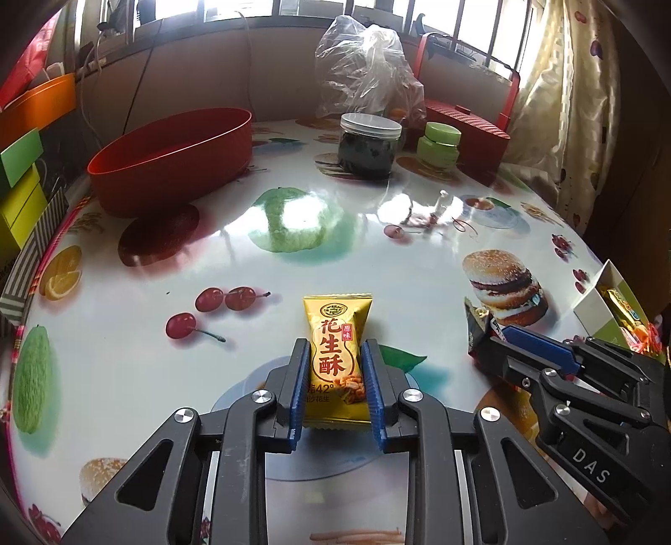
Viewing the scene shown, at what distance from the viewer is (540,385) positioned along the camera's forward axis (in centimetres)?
8.0

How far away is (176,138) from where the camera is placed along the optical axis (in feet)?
0.955

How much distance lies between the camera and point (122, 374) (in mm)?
107

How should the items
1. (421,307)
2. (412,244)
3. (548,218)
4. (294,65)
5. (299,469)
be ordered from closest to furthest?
1. (299,469)
2. (421,307)
3. (412,244)
4. (548,218)
5. (294,65)

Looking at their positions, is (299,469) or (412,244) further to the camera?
(412,244)

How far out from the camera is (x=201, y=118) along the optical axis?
28.8 centimetres

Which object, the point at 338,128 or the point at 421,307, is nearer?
the point at 421,307

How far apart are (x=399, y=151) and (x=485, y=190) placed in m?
0.141

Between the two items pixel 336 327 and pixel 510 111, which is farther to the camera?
pixel 510 111

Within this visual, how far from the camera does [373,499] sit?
0.287ft

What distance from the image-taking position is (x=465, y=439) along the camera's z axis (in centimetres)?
6.2

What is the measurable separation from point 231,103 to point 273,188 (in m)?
0.301

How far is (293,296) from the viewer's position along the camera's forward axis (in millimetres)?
158

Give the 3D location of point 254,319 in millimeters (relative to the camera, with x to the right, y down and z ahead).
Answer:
(-46, 22, 145)

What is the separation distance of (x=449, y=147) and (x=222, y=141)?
283mm

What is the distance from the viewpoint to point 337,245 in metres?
0.191

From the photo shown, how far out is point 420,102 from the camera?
1.035 feet

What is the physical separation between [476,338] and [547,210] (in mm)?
377

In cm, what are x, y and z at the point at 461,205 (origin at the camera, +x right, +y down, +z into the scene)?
(14.8, -8.7, 26.1)

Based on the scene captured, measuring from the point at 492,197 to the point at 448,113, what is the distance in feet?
0.553

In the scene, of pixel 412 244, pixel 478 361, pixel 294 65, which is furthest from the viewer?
pixel 294 65

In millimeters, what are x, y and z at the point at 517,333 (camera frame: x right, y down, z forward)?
(114, 32, 128)

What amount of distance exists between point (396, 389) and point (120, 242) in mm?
241
